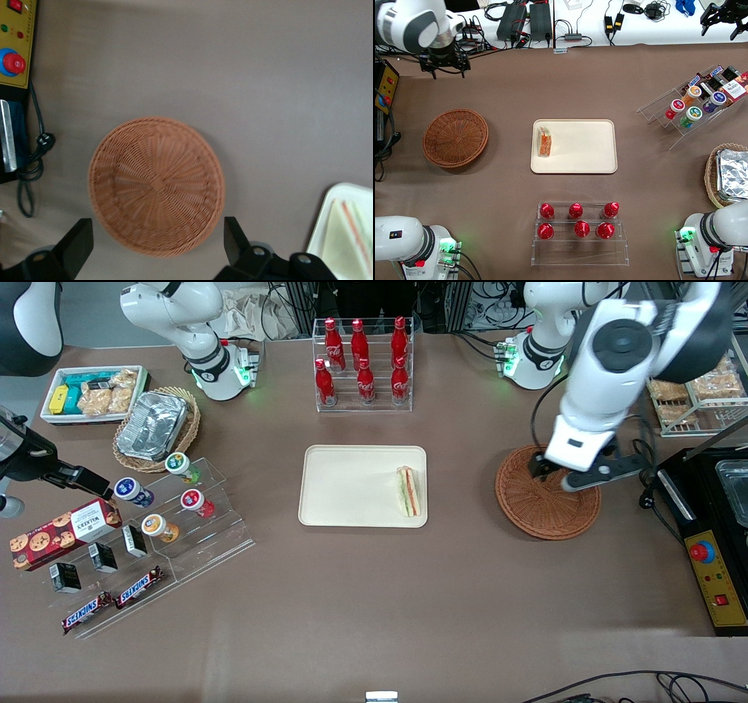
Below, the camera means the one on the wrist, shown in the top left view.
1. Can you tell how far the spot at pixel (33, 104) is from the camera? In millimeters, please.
559
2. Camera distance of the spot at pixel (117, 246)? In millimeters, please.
553
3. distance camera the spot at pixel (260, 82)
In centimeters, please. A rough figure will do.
46
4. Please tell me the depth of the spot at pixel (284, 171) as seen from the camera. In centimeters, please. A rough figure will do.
47
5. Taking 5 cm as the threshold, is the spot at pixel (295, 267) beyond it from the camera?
Yes
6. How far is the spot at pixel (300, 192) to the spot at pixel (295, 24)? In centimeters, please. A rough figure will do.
34
